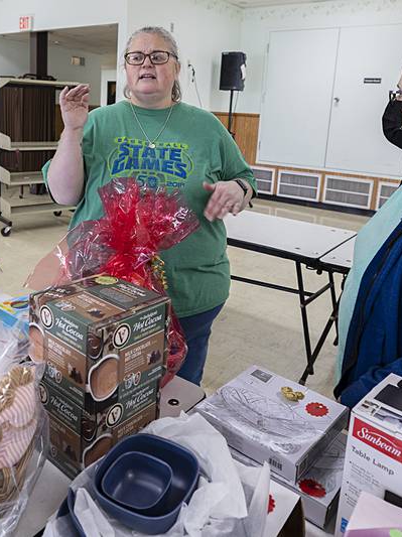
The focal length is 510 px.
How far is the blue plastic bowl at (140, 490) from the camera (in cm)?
71.2
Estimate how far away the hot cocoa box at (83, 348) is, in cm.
80.2
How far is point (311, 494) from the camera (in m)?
0.853
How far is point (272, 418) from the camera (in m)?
0.933
